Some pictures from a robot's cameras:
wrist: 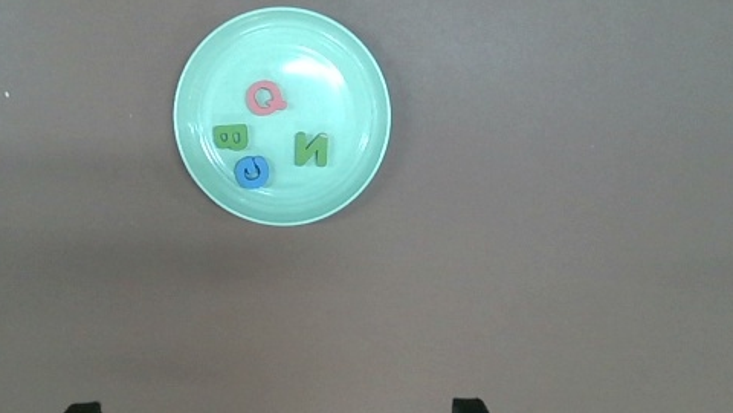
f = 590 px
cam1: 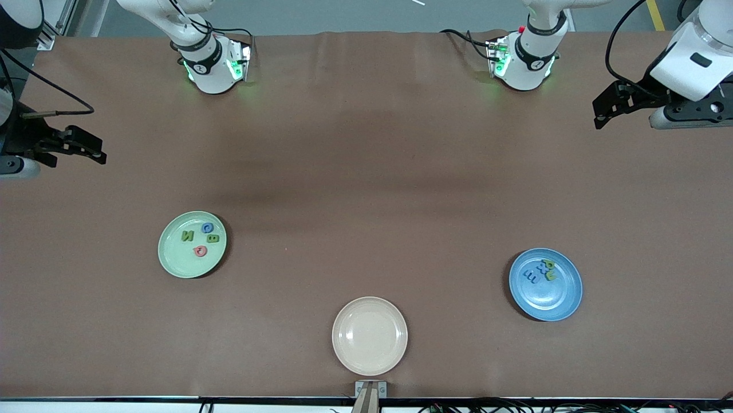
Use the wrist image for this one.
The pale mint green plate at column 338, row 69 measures 0.200 m across.
